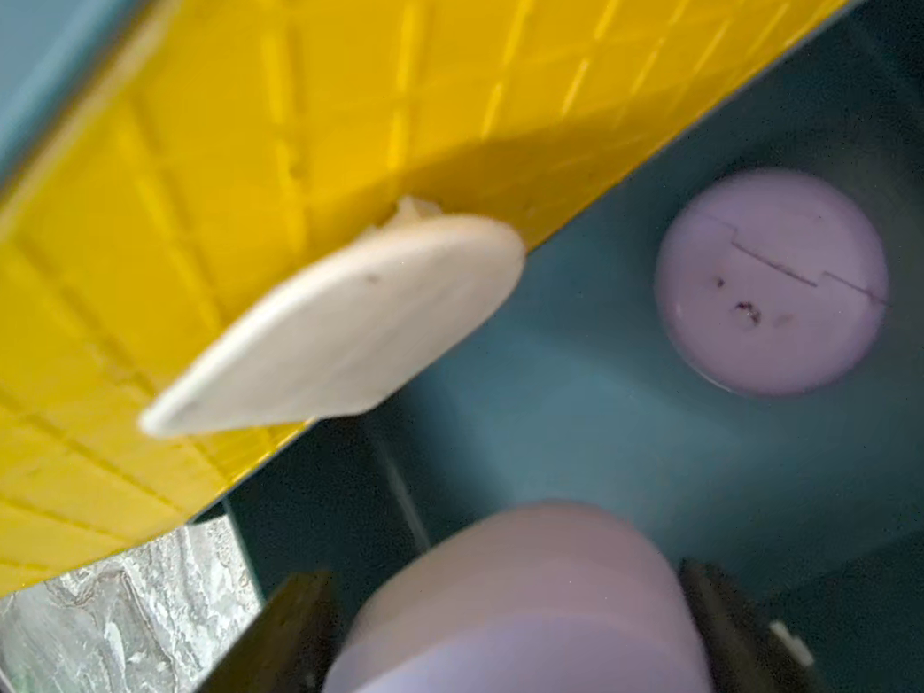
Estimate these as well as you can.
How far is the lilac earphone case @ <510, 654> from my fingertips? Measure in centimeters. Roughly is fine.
Something like 3 cm.
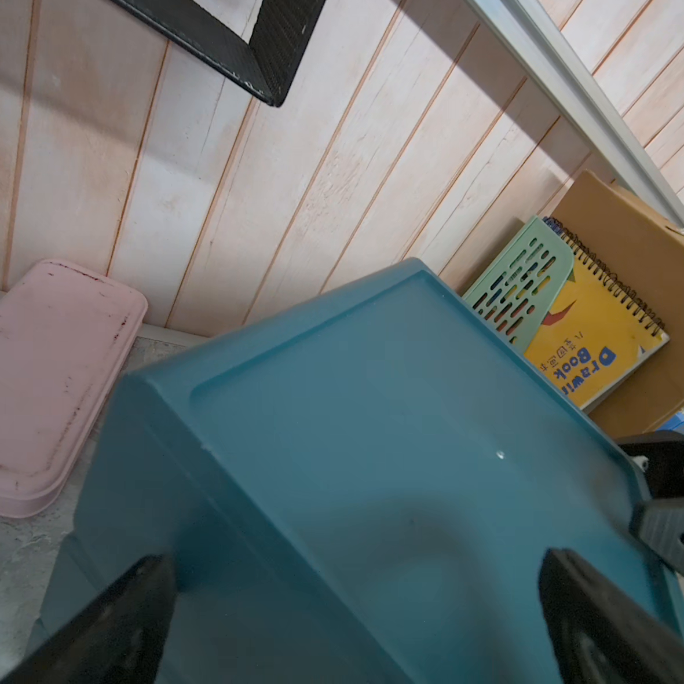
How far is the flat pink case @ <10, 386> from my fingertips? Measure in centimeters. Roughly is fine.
Something like 28 cm.
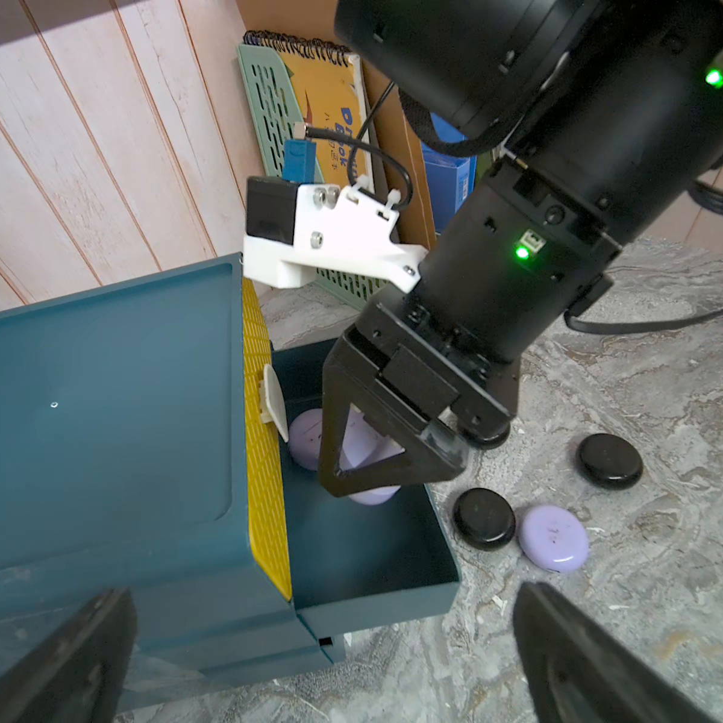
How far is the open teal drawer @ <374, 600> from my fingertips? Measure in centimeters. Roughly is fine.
Something like 13 cm.
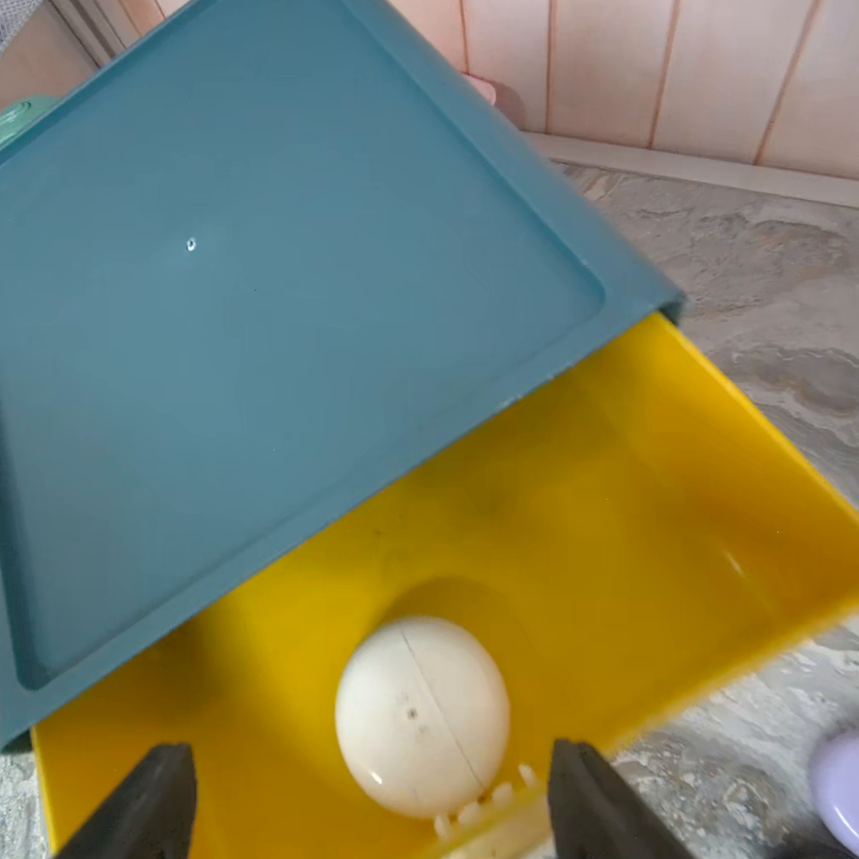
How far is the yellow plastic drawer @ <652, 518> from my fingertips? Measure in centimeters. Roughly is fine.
Something like 10 cm.
